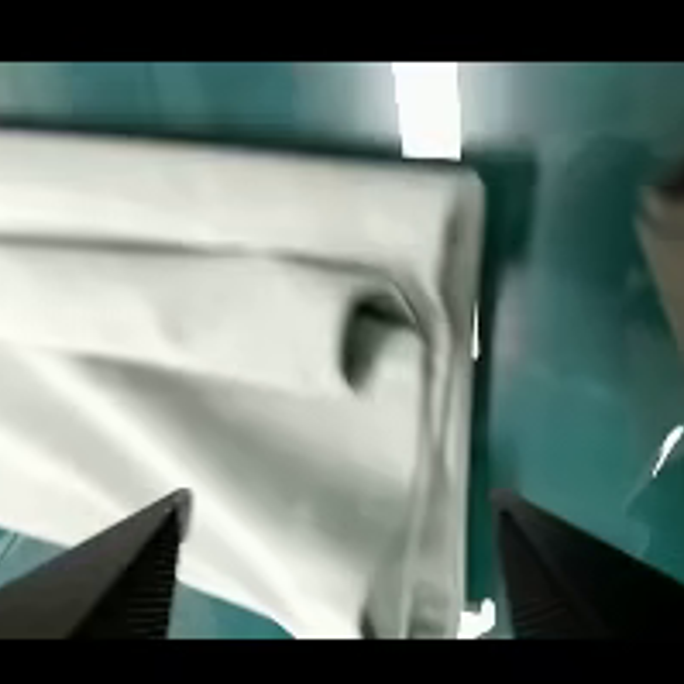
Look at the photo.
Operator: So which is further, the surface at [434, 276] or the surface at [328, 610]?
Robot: The surface at [328, 610].
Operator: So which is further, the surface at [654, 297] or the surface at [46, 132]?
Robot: The surface at [46, 132].
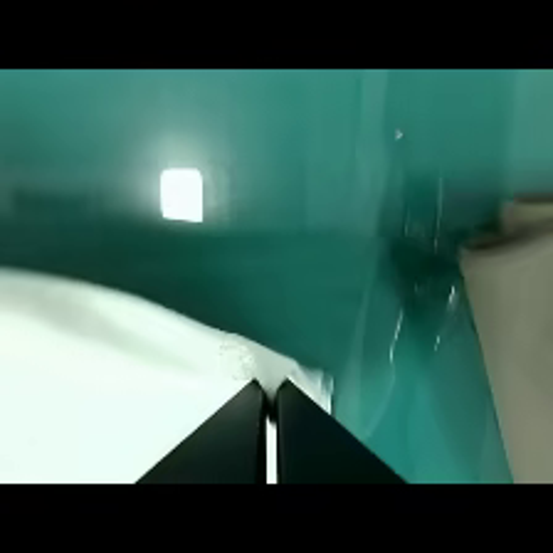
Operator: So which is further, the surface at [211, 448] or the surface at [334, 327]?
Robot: The surface at [334, 327].
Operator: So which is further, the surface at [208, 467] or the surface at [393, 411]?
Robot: The surface at [393, 411].
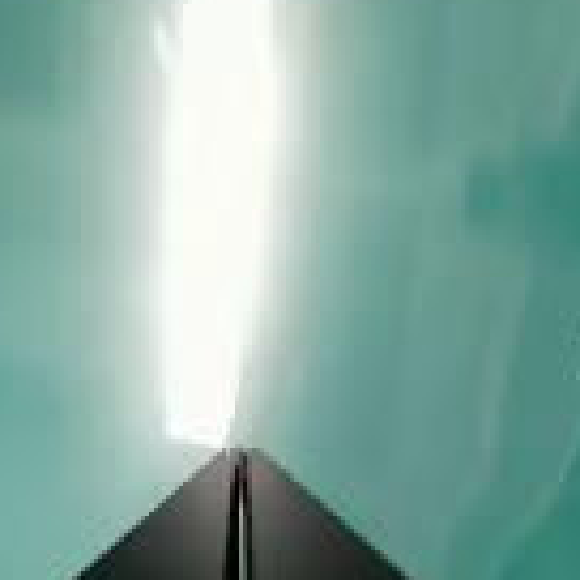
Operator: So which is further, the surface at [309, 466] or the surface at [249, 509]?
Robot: The surface at [309, 466].
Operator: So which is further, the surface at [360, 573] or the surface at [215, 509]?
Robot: The surface at [215, 509].
